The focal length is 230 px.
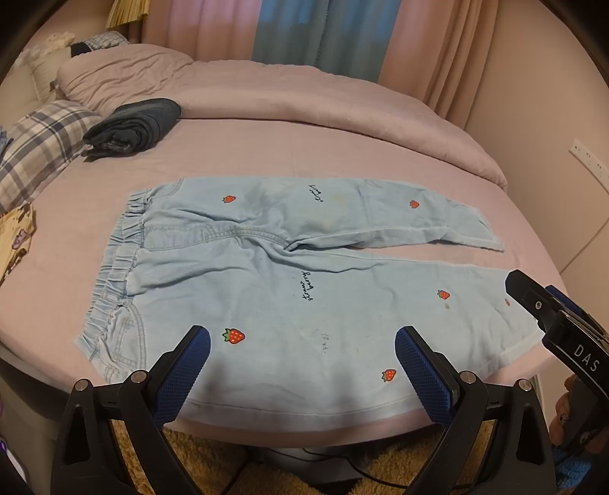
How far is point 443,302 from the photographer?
250 millimetres

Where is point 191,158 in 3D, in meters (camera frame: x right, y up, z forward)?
(-0.211, 0.193, 0.377)

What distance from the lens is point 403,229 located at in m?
0.30

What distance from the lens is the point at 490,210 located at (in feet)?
1.59

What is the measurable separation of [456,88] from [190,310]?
179.2 centimetres

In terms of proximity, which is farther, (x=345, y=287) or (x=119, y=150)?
(x=119, y=150)

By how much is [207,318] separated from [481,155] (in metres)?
0.98

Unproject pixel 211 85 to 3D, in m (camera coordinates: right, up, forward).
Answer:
(-0.291, 0.548, 0.542)

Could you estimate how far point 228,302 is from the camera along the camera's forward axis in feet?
0.63

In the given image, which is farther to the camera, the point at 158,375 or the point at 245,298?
the point at 245,298

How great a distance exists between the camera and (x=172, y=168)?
349 mm

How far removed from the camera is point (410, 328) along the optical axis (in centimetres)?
10.1

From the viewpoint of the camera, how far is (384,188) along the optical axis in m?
0.32

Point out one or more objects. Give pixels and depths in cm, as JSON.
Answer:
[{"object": "bed", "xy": [343, 145], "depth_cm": 51.8}]

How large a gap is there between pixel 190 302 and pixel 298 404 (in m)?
0.12

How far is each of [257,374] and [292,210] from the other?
0.532 ft

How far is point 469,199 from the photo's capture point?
490 millimetres

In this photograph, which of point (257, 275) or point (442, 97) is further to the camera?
point (442, 97)
